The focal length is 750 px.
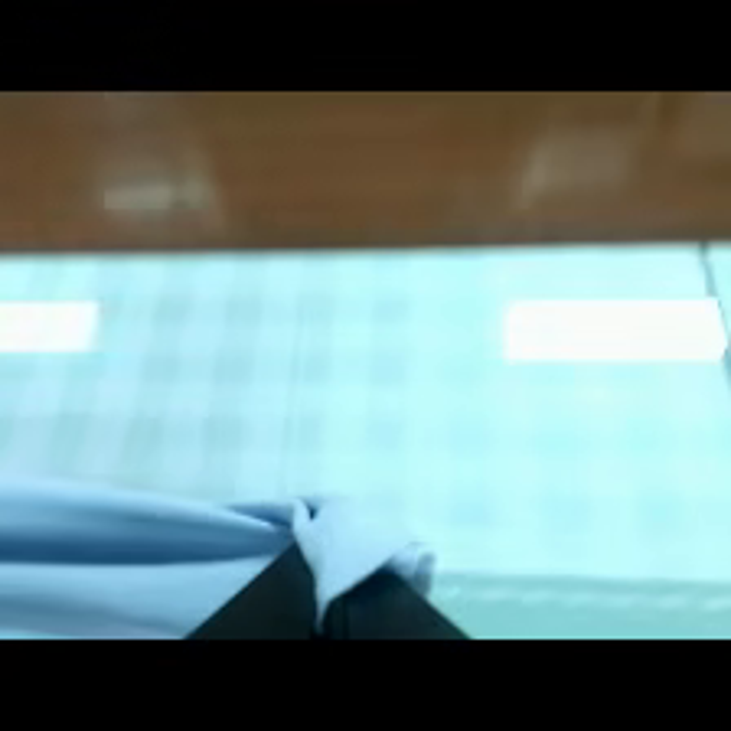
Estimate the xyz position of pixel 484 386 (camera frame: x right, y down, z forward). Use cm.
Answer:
(16.2, -1.9, 72.5)

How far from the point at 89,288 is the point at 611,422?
564 mm

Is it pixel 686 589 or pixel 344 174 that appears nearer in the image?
pixel 686 589

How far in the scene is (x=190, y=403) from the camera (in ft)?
2.454

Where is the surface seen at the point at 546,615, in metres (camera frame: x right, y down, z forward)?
(0.185, 0.169, 0.606)

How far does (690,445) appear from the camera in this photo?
669 mm

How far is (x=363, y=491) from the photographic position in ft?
2.234

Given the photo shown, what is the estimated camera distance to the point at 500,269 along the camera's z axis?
79.0 centimetres

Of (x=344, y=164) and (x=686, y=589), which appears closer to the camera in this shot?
(x=686, y=589)

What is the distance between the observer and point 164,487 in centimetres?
70.4

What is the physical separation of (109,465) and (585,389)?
1.511 ft

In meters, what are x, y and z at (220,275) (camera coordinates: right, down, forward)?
(-0.108, -0.145, 0.829)

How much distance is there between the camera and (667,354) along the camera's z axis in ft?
2.358

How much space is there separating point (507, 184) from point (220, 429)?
413mm

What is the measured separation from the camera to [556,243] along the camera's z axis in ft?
2.626

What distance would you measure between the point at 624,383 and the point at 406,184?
1.050 ft

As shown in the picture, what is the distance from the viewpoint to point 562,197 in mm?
815

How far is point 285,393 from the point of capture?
0.742m

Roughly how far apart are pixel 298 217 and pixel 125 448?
0.326 m
